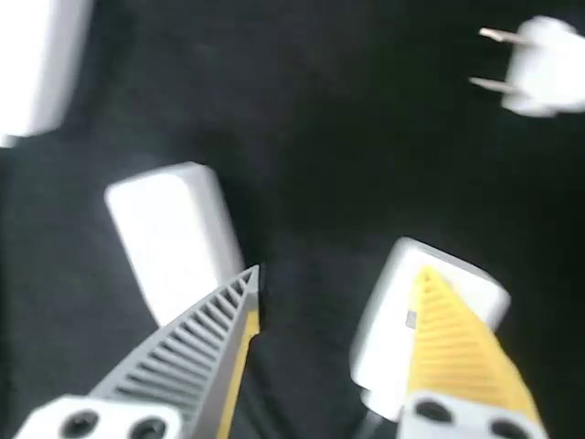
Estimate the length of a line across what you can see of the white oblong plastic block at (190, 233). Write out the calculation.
Actual size ~ 3.4 cm
Opposite edges: (129, 258), (228, 219)
Apparent size = sqrt((228 - 129)**2 + (258 - 219)**2) = 106 px
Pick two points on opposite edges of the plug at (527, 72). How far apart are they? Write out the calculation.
Actual size ~ 2.7 cm
Opposite edges: (527, 21), (527, 115)
Apparent size = 115 - 21 = 94 px
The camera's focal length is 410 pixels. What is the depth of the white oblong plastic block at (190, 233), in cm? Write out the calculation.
Depth = focal length * actual size / apparent size = 410 * 3.4 / 106 = 13.2 cm
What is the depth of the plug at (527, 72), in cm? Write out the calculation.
Depth = focal length * actual size / apparent size = 410 * 2.7 / 94 = 11.8 cm
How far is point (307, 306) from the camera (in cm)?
15.0
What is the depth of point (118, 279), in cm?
15.2
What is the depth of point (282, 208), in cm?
14.1
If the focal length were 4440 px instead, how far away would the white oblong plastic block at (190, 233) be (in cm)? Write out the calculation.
Depth = focal length * actual size / apparent size = 4440 * 3.4 / 106 = 142.4 cm
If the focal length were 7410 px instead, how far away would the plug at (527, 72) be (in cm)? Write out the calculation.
Depth = focal length * actual size / apparent size = 7410 * 2.7 / 94 = 212.8 cm
